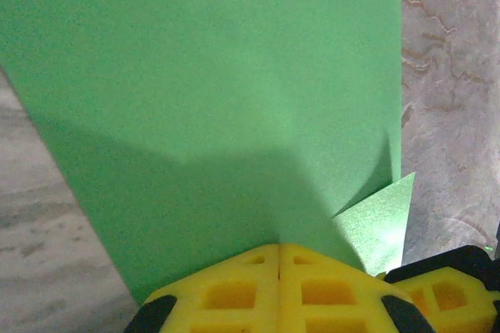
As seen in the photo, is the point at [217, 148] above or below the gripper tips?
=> In the photo, the point at [217, 148] is above the gripper tips.
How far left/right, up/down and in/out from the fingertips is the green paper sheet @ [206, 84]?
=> The gripper-frame move from the fingertips to the green paper sheet @ [206, 84] is 15 millimeters to the left, 53 millimeters up and 3 millimeters back.
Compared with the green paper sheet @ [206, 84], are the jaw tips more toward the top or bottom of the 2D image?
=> The jaw tips are closer to the bottom edge than the green paper sheet @ [206, 84].
